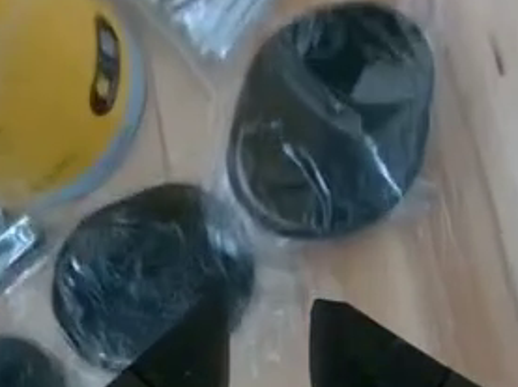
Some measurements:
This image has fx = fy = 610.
Q: How broad is the black disc at x=333, y=109, in cm?
A: Around 7.5 centimeters across.
Q: distance camera the black disc at x=333, y=109
Use cm.
A: About 22.4 centimeters.
